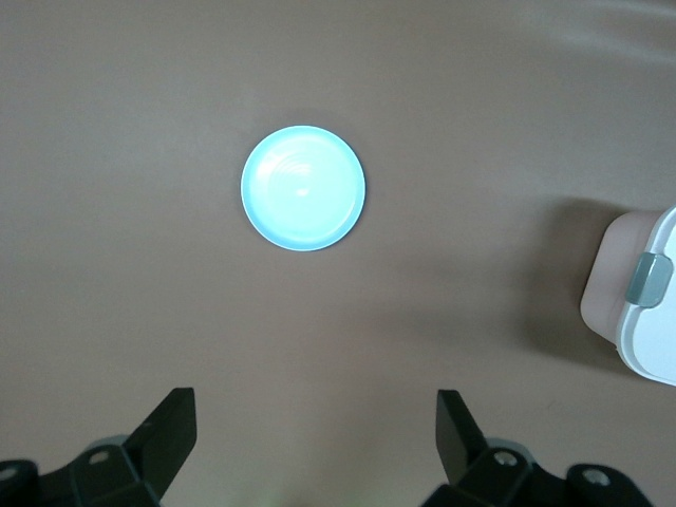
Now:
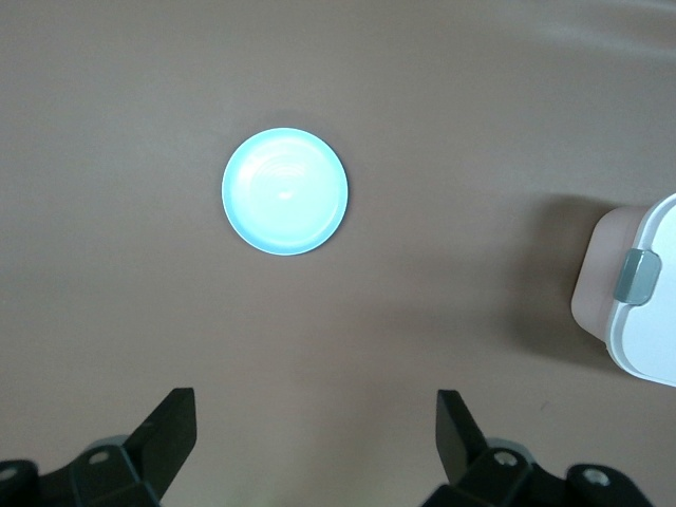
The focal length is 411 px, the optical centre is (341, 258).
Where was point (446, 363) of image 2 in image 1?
[455, 361]
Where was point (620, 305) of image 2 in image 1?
[631, 307]
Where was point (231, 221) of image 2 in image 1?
[249, 216]
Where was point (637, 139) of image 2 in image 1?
[650, 145]
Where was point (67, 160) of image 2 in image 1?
[88, 151]
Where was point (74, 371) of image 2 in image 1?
[89, 360]
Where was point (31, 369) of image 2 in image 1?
[47, 357]
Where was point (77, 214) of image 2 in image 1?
[97, 206]
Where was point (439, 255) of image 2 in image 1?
[452, 254]
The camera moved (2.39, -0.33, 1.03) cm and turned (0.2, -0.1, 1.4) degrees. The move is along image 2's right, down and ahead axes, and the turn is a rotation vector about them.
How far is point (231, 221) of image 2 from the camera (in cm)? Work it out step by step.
Match in image 1: (249, 216)
Lens distortion: small
Without the rotation = (249, 216) rotated by (-0.2, 0.1, -1.4) degrees = (249, 220)
Parallax in x = 249 − 231 = 18 px
Pixels from centre = 249 − 341 = -92 px
Depth = (focal length × move right − pixels from centre × move ahead) / parallax = (411 × 2.39 − (-92) × 1.03) / 18 = (982.29 − (-94.76)) / 18 = 1077.05 / 18 = 59.8 cm
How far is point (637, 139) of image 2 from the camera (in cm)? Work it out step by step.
Match in image 1: (650, 145)
Lens distortion: small
Without the rotation = (650, 145) rotated by (-0.2, 0.1, -1.4) degrees = (648, 139)
Parallax in x = 648 − 637 = 11 px
Pixels from centre = 648 − 341 = 307 px
Depth = (focal length × move right − pixels from centre × move ahead) / parallax = (411 × 2.39 − 307 × 1.03) / 11 = (982.29 − 316.21) / 11 = 666.08 / 11 = 60.6 cm
